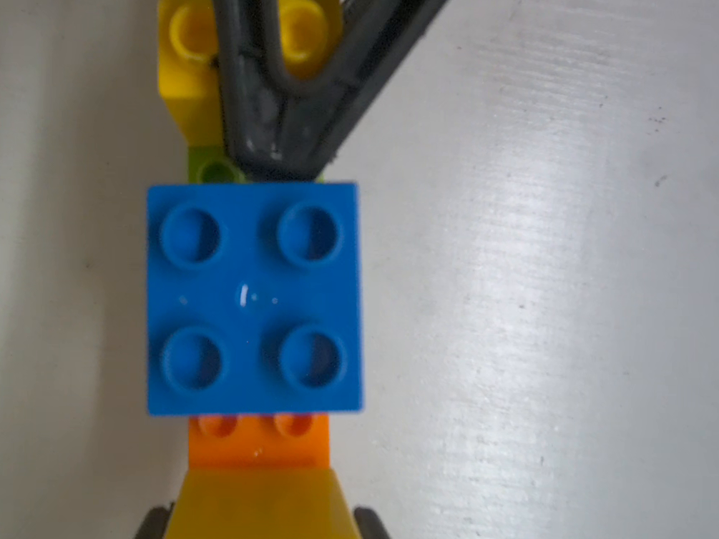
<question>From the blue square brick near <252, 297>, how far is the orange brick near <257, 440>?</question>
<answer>3.9 centimeters.</answer>
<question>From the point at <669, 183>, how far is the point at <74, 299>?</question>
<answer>21.1 centimeters.</answer>
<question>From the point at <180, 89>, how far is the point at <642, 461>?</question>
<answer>18.6 centimeters.</answer>
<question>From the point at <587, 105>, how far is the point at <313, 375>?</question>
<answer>15.9 centimeters.</answer>
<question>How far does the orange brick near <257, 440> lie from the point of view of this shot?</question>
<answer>9.7 centimeters.</answer>
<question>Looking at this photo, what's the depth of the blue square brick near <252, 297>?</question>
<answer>7.2 centimeters.</answer>
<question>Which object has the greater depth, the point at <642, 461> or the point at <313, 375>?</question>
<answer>The point at <642, 461>.</answer>
